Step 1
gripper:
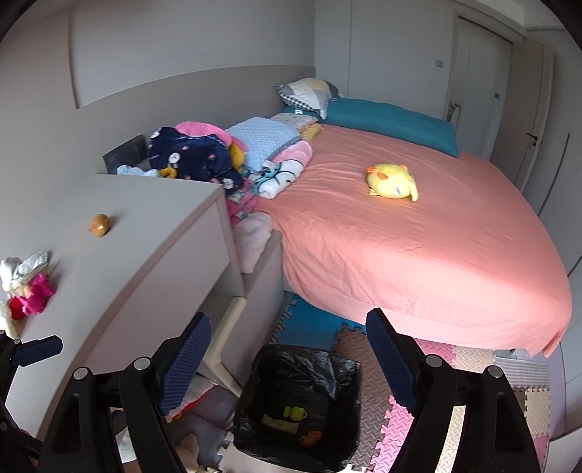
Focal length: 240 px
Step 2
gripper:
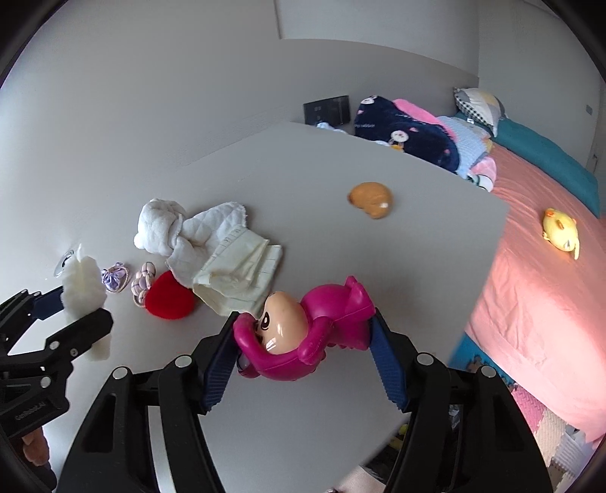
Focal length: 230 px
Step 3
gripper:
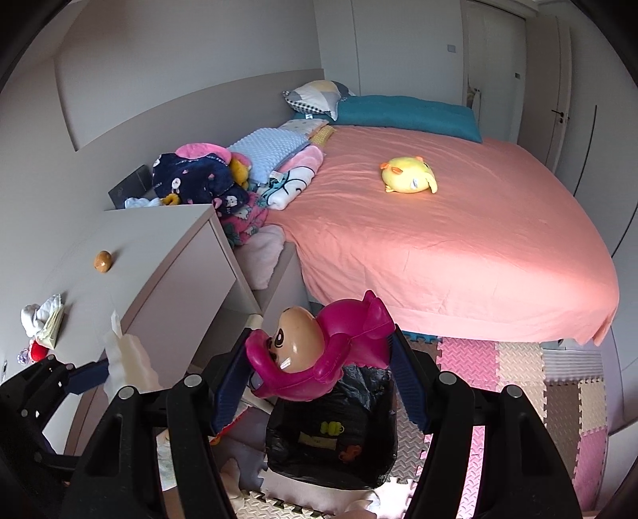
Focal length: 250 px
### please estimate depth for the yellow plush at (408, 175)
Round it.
31 inches

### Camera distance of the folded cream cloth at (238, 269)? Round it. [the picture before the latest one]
8 inches

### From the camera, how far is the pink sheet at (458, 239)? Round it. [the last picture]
26 inches

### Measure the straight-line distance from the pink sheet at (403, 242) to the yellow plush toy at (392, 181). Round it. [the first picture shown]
11 inches

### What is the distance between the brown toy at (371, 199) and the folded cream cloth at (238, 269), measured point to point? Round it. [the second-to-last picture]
6 inches

